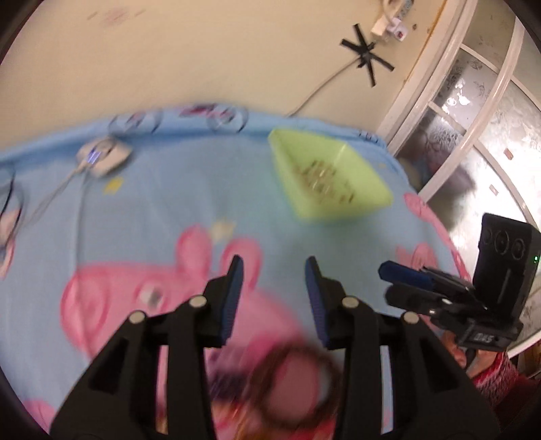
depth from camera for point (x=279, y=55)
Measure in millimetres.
291 millimeters
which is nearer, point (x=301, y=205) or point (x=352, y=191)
Point (x=301, y=205)
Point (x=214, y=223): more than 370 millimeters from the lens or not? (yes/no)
No
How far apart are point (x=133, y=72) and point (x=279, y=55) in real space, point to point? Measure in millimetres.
247 millimeters
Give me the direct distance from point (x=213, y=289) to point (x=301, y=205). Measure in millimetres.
174 millimeters
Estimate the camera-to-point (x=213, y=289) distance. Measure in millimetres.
87 millimeters
